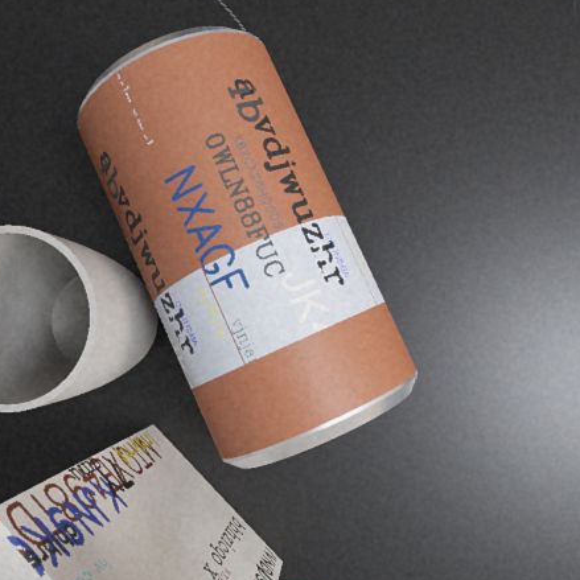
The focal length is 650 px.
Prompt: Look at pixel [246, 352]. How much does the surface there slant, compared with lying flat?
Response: ~13°

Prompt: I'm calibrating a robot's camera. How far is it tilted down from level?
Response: ~84°

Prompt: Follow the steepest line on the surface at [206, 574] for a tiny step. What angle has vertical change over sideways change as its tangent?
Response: ~90°

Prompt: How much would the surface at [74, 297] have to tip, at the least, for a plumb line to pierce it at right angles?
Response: ~0°

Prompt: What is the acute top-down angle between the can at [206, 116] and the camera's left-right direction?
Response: ~65°

